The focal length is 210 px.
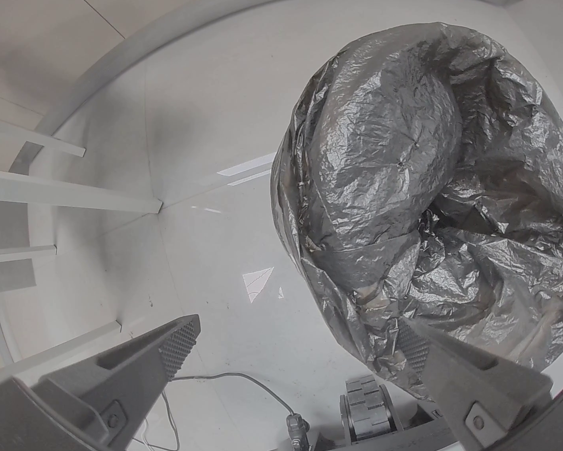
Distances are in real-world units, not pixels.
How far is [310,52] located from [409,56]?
1.208 feet

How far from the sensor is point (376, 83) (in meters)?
0.087

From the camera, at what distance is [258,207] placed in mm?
356

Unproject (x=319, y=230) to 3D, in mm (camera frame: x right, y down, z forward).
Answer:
(18, 2, 94)

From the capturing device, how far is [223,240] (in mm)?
365

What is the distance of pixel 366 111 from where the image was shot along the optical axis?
3.47 inches

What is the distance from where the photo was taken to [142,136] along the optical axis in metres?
0.401

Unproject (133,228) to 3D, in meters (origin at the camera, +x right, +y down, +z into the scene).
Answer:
(-0.328, 0.009, 0.399)

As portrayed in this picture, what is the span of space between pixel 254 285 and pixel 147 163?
34.8cm

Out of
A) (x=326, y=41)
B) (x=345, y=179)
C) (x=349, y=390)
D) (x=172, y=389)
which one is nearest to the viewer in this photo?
(x=345, y=179)

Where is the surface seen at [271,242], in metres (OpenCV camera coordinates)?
(-0.017, 0.030, 0.351)

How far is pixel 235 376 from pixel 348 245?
0.421 metres

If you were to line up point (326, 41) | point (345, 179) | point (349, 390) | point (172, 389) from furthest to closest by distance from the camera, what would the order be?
1. point (172, 389)
2. point (326, 41)
3. point (349, 390)
4. point (345, 179)

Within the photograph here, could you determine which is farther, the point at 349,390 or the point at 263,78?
the point at 263,78

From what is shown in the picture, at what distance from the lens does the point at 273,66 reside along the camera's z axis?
1.167 ft

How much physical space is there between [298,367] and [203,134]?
484 mm

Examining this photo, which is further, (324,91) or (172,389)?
(172,389)

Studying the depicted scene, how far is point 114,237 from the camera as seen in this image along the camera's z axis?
16.09 inches

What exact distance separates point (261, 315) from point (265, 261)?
100mm

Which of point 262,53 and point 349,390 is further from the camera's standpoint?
point 262,53

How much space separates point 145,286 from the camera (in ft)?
1.286

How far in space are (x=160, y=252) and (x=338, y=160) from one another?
0.415 metres

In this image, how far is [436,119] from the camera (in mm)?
98
